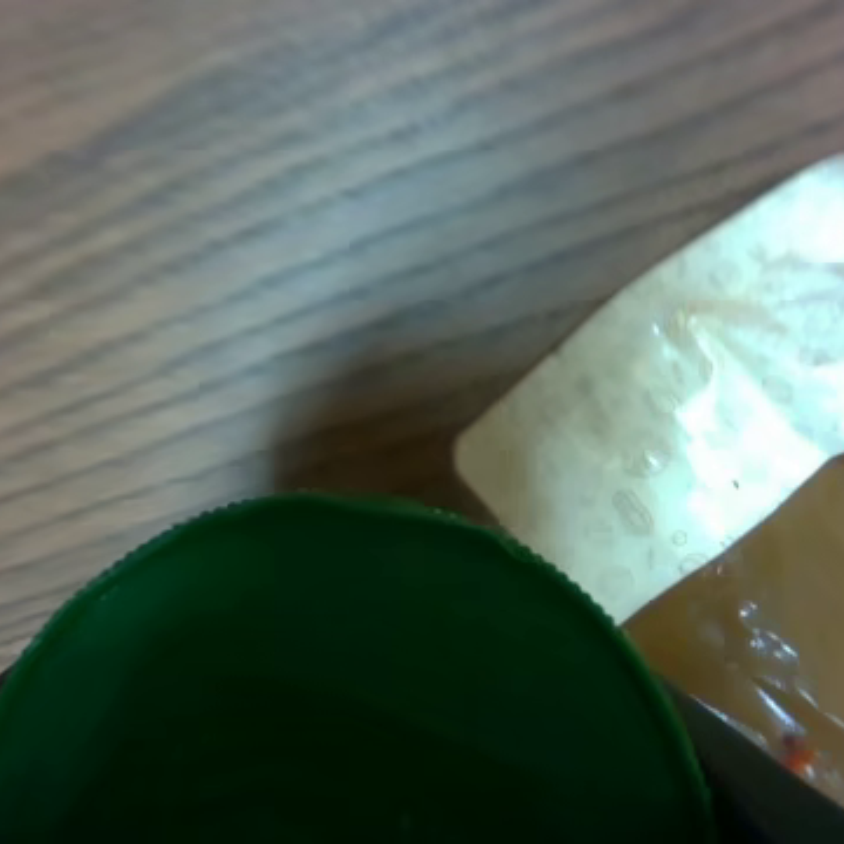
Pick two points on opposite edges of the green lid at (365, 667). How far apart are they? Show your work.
Actual size ~ 5.5 cm
Edges: (14, 669), (640, 667)
Apparent size = sqrt((640 - 14)**2 + (669 - 667)**2) = 626 px
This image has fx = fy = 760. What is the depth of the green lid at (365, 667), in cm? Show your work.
Distance = focal length * actual size / apparent size = 760 * 5.5 / 626 = 6.7 cm
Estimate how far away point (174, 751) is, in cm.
6.5
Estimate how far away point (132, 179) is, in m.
0.174
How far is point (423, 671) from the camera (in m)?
0.065
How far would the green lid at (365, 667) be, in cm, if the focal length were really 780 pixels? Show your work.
Distance = focal length * actual size / apparent size = 780 * 5.5 / 626 = 6.9 cm
